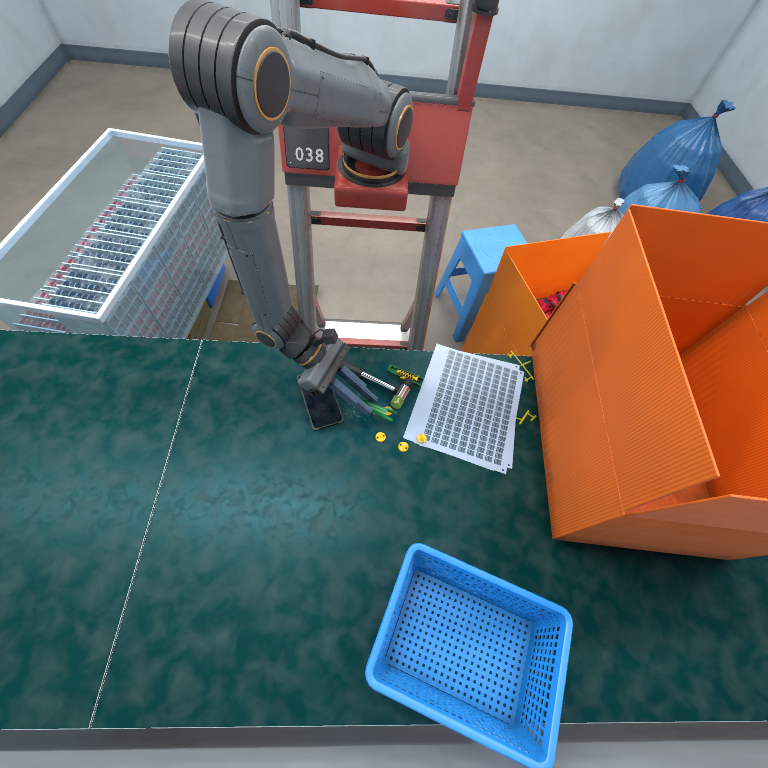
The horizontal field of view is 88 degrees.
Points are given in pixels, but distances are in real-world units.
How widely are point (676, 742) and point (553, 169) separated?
3206 mm

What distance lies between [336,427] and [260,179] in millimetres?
589

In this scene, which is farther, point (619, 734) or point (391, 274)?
point (391, 274)

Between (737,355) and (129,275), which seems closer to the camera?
(737,355)

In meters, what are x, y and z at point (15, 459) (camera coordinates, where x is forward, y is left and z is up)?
(0.863, 0.808, -0.166)

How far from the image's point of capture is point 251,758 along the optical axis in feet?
2.34

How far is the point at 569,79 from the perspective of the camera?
3263 millimetres

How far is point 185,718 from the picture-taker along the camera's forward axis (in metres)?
0.67

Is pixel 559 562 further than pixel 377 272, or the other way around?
pixel 377 272

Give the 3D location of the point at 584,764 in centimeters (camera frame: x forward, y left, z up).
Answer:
(69.6, -35.5, -67.4)

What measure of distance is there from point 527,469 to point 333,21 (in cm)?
362.1

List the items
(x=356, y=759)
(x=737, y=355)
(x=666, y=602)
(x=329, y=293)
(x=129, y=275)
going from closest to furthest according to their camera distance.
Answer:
(x=356, y=759) < (x=666, y=602) < (x=737, y=355) < (x=129, y=275) < (x=329, y=293)

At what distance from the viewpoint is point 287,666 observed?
719 mm

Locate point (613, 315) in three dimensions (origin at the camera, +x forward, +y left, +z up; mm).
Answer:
(737, -430, 128)

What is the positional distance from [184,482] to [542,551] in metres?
0.80

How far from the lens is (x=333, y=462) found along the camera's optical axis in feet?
3.00

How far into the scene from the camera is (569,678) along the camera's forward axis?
743mm

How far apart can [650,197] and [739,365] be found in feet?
5.82

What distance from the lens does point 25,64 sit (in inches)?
109.11

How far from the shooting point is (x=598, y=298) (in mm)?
797

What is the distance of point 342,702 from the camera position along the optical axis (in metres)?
0.70

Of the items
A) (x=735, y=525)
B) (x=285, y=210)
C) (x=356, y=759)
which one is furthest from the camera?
(x=285, y=210)

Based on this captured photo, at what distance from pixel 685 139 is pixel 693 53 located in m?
1.52
